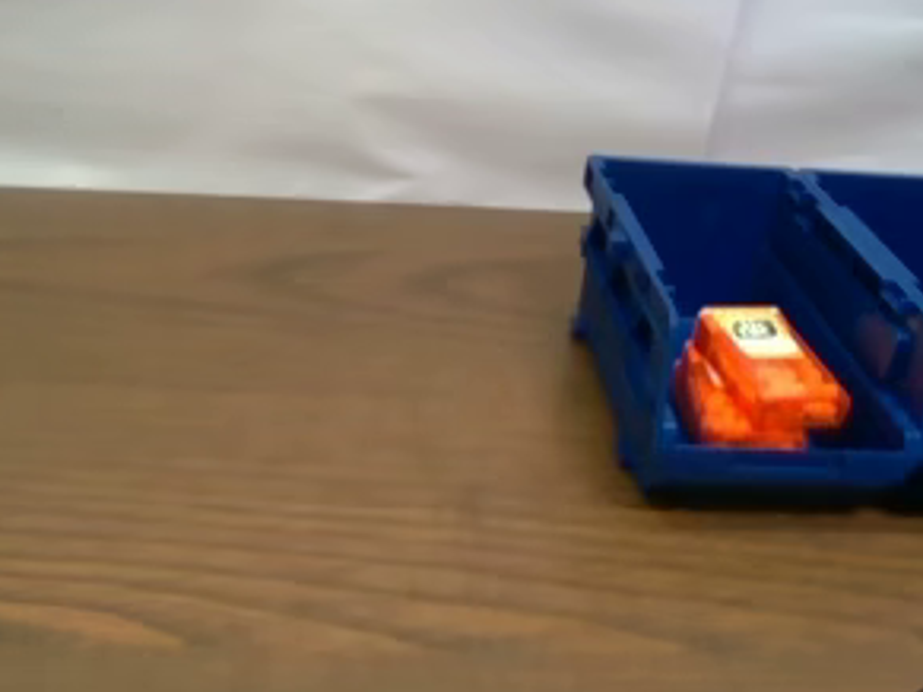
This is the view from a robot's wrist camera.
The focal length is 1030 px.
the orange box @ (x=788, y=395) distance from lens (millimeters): 377
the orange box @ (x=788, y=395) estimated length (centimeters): 5.8
